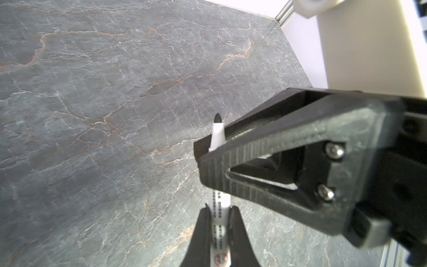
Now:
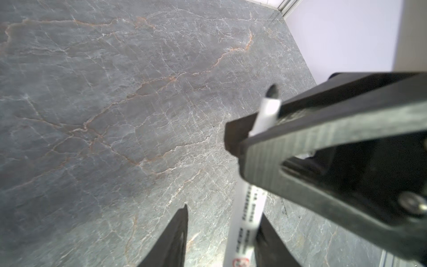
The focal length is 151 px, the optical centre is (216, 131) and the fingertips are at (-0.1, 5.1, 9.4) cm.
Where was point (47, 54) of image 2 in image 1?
[74, 59]
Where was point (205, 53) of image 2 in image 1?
[208, 58]
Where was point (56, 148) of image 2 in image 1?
[81, 137]
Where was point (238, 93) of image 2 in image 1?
[239, 95]
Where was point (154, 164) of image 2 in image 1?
[163, 154]
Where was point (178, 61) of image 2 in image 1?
[184, 65]
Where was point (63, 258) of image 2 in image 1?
[87, 231]
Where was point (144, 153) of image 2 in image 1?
[154, 145]
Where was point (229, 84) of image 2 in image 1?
[230, 86]
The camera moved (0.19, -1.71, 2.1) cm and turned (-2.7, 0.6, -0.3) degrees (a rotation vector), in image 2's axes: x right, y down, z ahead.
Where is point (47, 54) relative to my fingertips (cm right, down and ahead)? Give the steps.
In image 1: (74, 59)
Lens distortion: small
With the camera's turn undone = (74, 59) rotated by (2.7, -0.6, 0.3) degrees = (68, 48)
Parallax in x = 68 − 47 = 21 px
Pixels from centre = 68 − 216 = -148 px
Depth = (focal length × move right − pixels from centre × move ahead) ÷ parallax = (151 × 0.19 − (-148) × 2.1) ÷ 21 = (28.69 − (-310.8)) ÷ 21 = 339.49 ÷ 21 = 16.2 cm
Right of the camera ≈ -18.2 cm
Down from the camera ≈ -7.7 cm
From the fingertips = (right, down, depth) − fingertips = (-18.2, -7.7, 16.2) − (-0.1, 5.1, 9.4) = (-18.1, -12.8, 6.8) cm
Between the fingers? no
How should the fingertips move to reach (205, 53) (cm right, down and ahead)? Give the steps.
In image 1: (208, 58)
Lens distortion: small
With the camera's turn undone = (208, 58) rotated by (2.7, -0.6, 0.3) degrees = (207, 49)
Parallax in y = 49 − 53 = -4 px, too small to triangulate
Estimated depth ≈ 27.6 cm
Right of the camera ≈ -2.1 cm
Down from the camera ≈ -13.4 cm
From the fingertips = (right, down, depth) − fingertips = (-2.1, -13.4, 27.6) − (-0.1, 5.1, 9.4) = (-2.0, -18.5, 18.2) cm
Between the fingers? no
